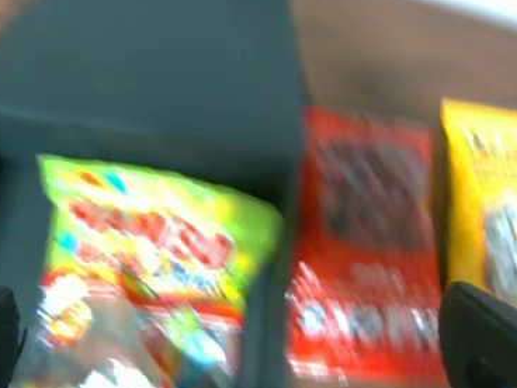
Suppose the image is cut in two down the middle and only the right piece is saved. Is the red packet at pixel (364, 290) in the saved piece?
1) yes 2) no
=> 1
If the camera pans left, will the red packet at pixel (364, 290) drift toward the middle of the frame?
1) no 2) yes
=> 1
